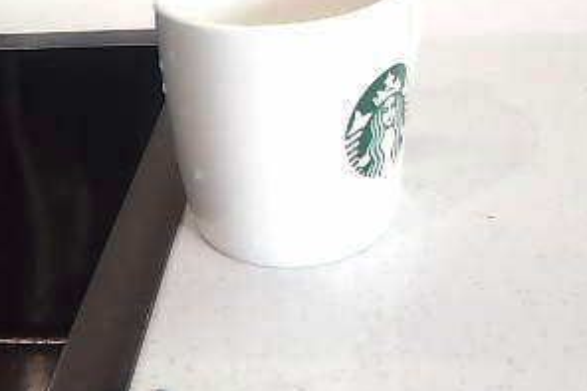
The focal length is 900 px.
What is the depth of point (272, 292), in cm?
29.8
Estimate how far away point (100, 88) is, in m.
0.504
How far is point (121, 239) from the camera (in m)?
0.327
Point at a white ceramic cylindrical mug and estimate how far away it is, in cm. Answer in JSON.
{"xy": [286, 54], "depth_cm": 26.8}
